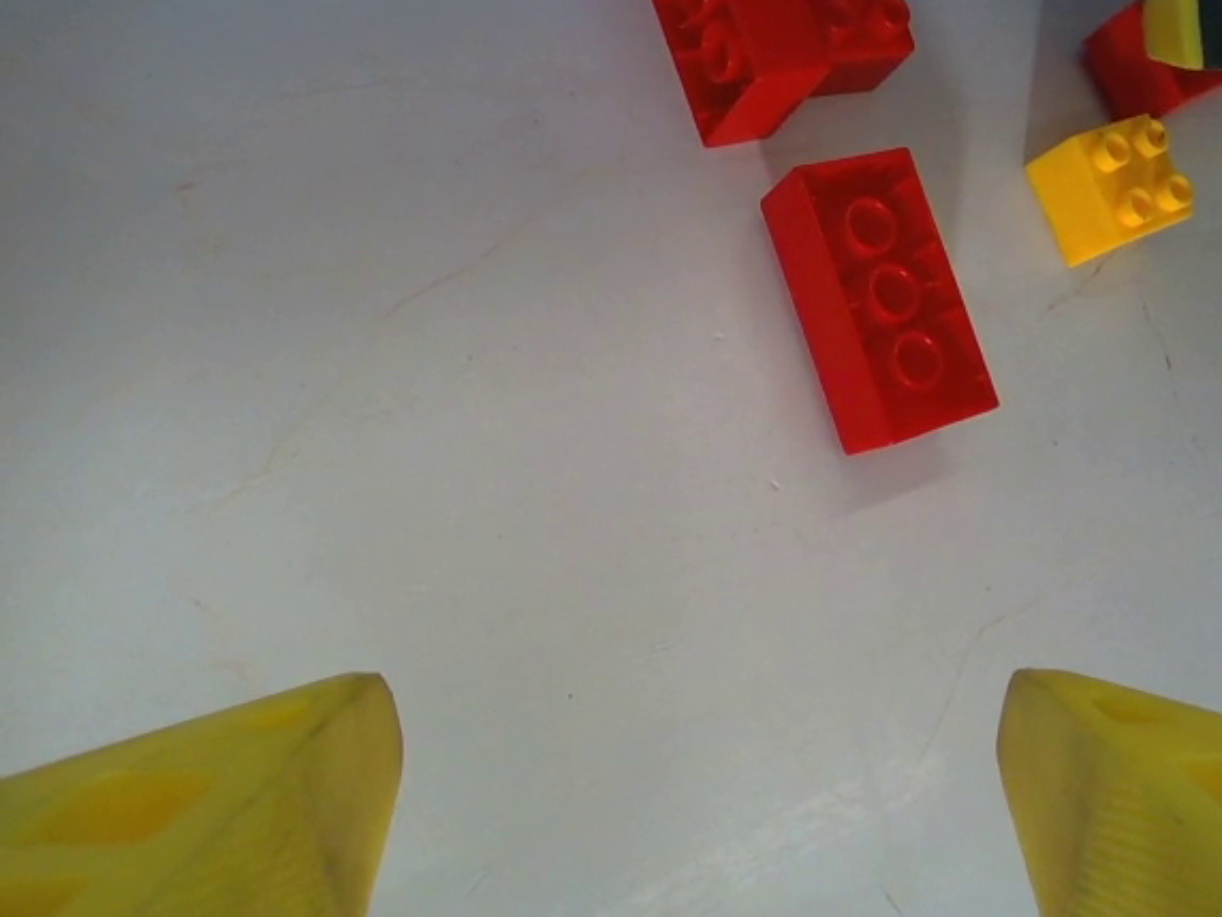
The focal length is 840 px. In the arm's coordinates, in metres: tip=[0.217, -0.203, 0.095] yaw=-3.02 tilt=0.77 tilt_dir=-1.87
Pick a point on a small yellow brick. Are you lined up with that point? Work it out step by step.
Small yellow brick: at (1107, 189)
Spot straight below the gripper: (548, 668)
Offset right in the image ≈ 0.137 m
Offset up in the image ≈ 0.116 m
Image right, in the arm's axes = (cos(yaw), sin(yaw)) = (cos(-3.02), sin(-3.02)) = (-0.993, -0.121)
Image up, in the arm's axes = (-sin(yaw), cos(yaw)) = (0.121, -0.993)
Move = offset right × image right + offset up × image up = 0.137 × (-0.993, -0.121) + 0.116 × (0.121, -0.993) = (-0.122, -0.132) m
Goal = tip + move = (0.217, -0.203) + (-0.122, -0.132) = (0.095, -0.335) m
Length of the move = √((-0.122)² + (-0.132)²) = 0.180 m
Lined up (within 0.02 m)? 0.180 ≥ 0.02, so no
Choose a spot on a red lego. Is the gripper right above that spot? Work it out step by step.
Red lego: at (851, 223)
Spot straight below the gripper: (548, 668)
Offset right in the image ≈ 0.060 m
Offset up in the image ≈ 0.093 m
Image right, in the arm's axes = (cos(yaw), sin(yaw)) = (cos(-3.02), sin(-3.02)) = (-0.993, -0.121)
Image up, in the arm's axes = (-sin(yaw), cos(yaw)) = (0.121, -0.993)
Move = offset right × image right + offset up × image up = 0.060 × (-0.993, -0.121) + 0.093 × (0.121, -0.993) = (-0.048, -0.100) m
Goal = tip + move = (0.217, -0.203) + (-0.048, -0.100) = (0.169, -0.303) m
Length of the move = √((-0.048)² + (-0.100)²) = 0.111 m
Lined up (within 0.02 m)? 0.111 ≥ 0.02, so no
